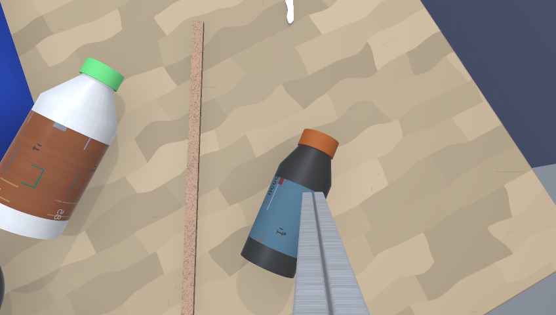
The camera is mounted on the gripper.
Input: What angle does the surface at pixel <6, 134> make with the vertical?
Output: 0 deg
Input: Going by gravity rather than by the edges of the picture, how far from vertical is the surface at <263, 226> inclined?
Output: 52 deg
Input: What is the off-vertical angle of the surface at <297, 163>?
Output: 55 deg
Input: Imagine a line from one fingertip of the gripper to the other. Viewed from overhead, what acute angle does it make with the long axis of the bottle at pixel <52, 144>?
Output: 64 deg
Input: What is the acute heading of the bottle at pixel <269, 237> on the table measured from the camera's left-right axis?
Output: 67 deg
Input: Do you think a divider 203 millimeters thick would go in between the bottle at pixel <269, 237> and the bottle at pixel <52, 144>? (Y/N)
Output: N
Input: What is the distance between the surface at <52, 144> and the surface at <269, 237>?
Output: 166 millimeters
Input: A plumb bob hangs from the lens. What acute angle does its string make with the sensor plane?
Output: 82 deg
